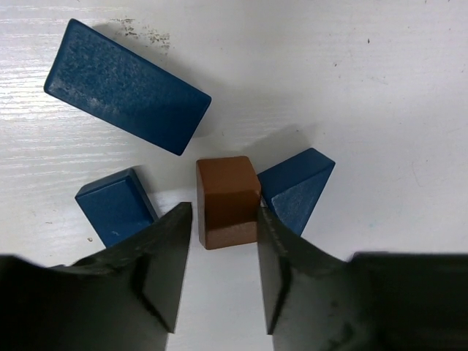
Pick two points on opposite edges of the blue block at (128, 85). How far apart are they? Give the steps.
Physical span ≈ 2.9 cm
Edges: (110, 122), (142, 58)
Apparent span = √((142 - 110)² + (122 - 58)²) = 72 px
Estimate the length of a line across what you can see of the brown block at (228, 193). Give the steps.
Physical span ≈ 4.5 cm
Edges: (227, 158), (231, 245)
Apparent span = √((231 - 227)² + (245 - 158)²) = 87 px
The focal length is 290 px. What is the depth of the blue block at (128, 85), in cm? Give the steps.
Depth = focal length × physical span / apparent span = 290 × 2.9 / 72 = 11.7 cm
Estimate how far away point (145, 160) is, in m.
0.155
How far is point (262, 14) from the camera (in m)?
0.140
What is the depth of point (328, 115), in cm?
16.7
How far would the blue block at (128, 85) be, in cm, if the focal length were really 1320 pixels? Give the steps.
Depth = focal length × physical span / apparent span = 1320 × 2.9 / 72 = 53.2 cm
